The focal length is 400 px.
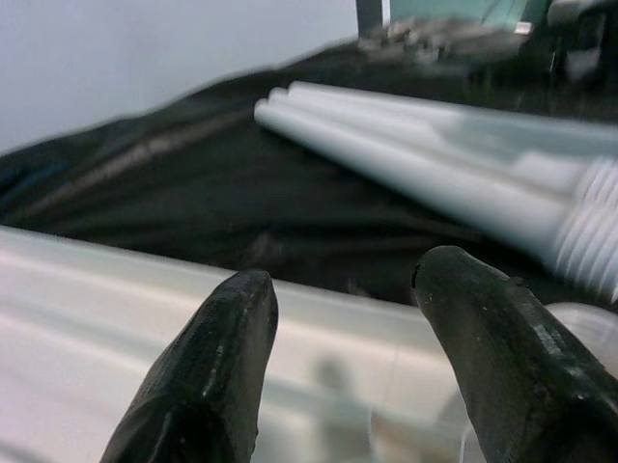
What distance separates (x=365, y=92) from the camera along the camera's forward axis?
0.449m

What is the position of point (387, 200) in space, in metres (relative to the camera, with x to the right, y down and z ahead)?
(0.057, -0.025, 0.306)

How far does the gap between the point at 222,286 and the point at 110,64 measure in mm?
526

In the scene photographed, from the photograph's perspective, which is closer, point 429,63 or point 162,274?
point 162,274

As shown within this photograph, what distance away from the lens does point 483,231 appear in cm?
26.1

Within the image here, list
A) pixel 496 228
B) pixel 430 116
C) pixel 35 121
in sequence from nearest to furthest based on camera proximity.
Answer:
pixel 496 228, pixel 430 116, pixel 35 121

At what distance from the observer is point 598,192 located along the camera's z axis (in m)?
0.221

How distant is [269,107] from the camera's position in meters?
0.419

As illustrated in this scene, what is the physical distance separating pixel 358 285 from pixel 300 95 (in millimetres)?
257

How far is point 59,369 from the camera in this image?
0.215 meters

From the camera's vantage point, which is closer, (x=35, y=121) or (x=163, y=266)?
(x=163, y=266)

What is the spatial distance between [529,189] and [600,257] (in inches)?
2.14

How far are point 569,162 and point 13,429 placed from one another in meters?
0.351

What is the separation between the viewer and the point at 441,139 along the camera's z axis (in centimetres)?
30.5

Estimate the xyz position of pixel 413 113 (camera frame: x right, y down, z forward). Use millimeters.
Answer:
(89, -105, 348)

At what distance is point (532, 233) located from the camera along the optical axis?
0.231 metres

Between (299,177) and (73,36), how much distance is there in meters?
0.348

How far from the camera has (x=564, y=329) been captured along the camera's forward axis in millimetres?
64

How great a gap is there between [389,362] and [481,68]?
39.8 cm

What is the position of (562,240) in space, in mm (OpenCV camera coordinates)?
(140, 5, 219)

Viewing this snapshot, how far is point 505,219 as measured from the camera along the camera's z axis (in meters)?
0.241

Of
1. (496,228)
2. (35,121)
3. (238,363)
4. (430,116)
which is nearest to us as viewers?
(238,363)

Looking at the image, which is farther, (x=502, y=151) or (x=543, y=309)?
(x=502, y=151)
